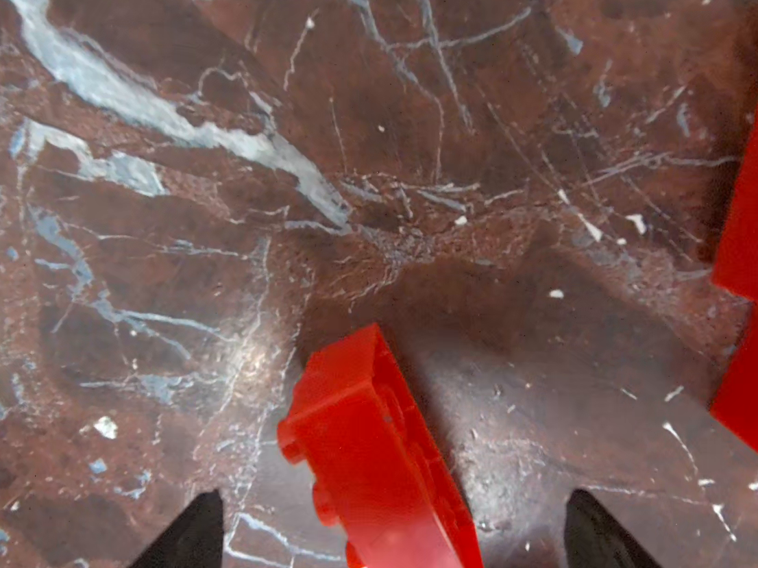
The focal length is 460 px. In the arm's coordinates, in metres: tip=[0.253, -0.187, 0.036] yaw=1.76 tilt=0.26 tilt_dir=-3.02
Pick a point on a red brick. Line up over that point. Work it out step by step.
Red brick: at (361, 416)
Going straight down, the gripper lands at: (386, 515)
Offset right in the image ≈ -0.005 m
Offset up in the image ≈ 0.021 m
Image right, in the arm's axes = (cos(yaw), sin(yaw)) = (cos(1.76), sin(1.76)) = (-0.188, 0.982)
Image up, in the arm's axes = (-sin(yaw), cos(yaw)) = (-0.982, -0.188)
Move = offset right × image right + offset up × image up = -0.005 × (-0.188, 0.982) + 0.021 × (-0.982, -0.188) = (-0.020, -0.009) m
Target = tip + move = (0.253, -0.187) + (-0.020, -0.009) = (0.233, -0.196) m
Length of the move = √((-0.020)² + (-0.009)²) = 0.022 m
Lined up before moving (within 0.02 m)? 0.022 ≥ 0.02, so no
